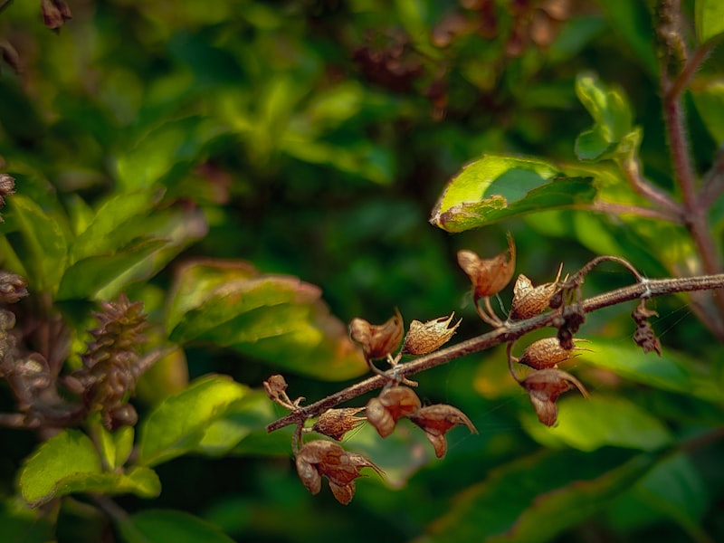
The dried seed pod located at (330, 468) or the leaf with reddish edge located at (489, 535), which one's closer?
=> the dried seed pod
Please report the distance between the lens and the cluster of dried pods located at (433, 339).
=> 12.2 cm
